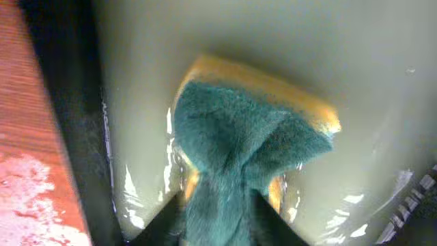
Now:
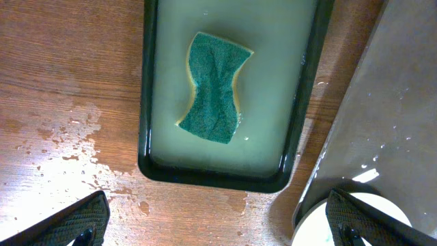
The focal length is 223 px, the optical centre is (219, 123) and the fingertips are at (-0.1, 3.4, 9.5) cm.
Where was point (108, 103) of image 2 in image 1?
[55, 158]
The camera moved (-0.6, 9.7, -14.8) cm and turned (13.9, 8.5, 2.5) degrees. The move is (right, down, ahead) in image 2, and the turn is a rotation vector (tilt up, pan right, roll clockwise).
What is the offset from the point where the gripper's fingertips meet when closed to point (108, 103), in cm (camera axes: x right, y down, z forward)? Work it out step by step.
Match in image 1: (55, 158)
Lens distortion: small
Corrected for the turn = (55, 158) rotated by (-13.9, -8.5, -2.5) degrees = (-17, 237)
Shift in y = 237 - 103 = 134 px
Pixels from centre = 237 - 123 = 114 px
Depth = (focal length * move down - pixels from centre * move ahead) / shift = (223 * 9.7 - 114 * (-14.8)) / 134 = (2163.1 - (-1687.2)) / 134 = 3850.3 / 134 = 28.7 cm
Right of the camera = (x - centre x) * depth / focal length = (108 - 219) * 28.7 / 223 = -14.3 cm
Down from the camera = (y - centre y) * depth / focal length = (103 - 123) * 28.7 / 223 = -2.6 cm
From the fingertips = (right, down, depth) - fingertips = (-14.3, -2.6, 28.7) - (-0.1, 3.4, 9.5) = (-14.2, -6.0, 19.2) cm
If I closed now, would that point be between the fingertips? no
